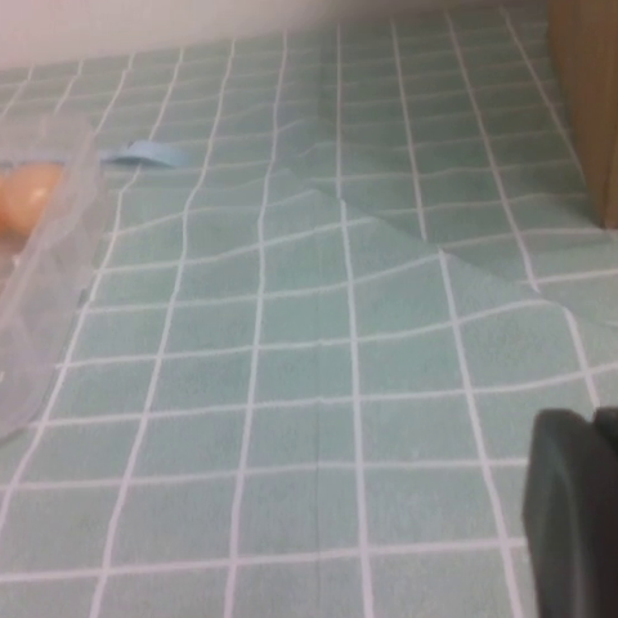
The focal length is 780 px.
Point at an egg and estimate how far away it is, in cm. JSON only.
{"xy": [28, 187], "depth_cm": 46.2}
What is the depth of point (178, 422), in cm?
34.4
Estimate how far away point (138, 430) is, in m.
0.344
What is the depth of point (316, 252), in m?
0.429
